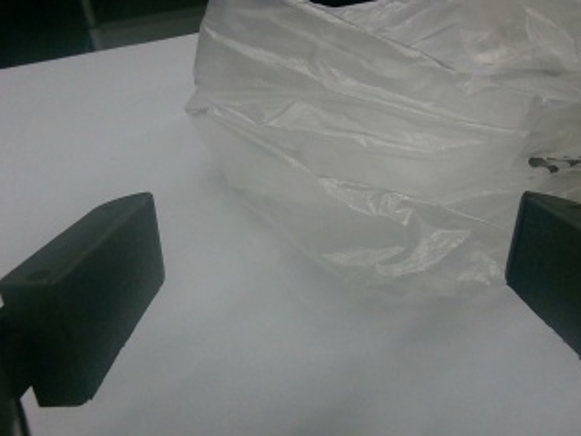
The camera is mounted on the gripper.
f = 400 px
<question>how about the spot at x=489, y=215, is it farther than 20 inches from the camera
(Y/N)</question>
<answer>N</answer>
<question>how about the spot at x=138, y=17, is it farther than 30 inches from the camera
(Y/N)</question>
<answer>Y</answer>
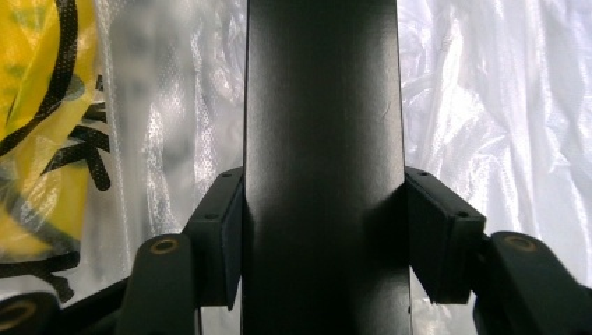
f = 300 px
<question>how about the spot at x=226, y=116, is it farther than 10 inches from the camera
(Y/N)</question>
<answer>N</answer>
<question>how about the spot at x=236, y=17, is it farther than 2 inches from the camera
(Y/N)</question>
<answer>Y</answer>
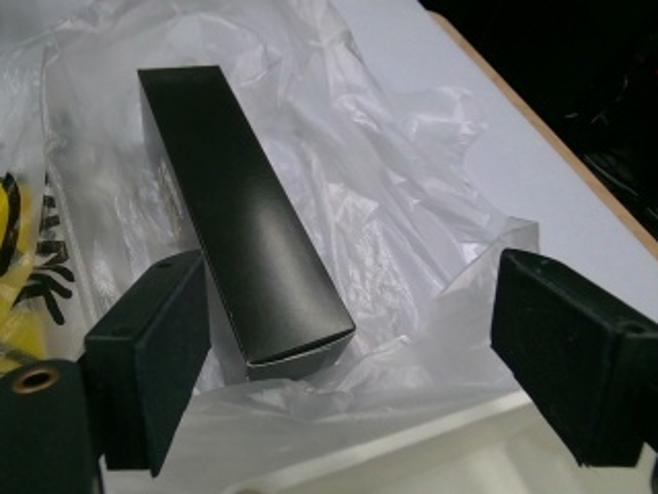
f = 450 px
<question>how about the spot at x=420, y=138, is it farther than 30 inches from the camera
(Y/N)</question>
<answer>N</answer>
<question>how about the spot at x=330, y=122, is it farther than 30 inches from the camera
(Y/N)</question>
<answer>N</answer>
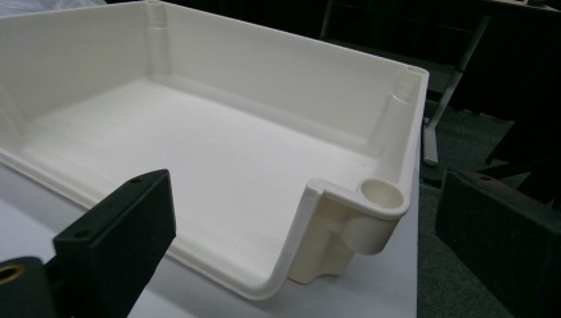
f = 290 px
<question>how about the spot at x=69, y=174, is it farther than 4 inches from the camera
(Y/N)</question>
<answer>Y</answer>
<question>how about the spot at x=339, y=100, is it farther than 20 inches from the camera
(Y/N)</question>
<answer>N</answer>
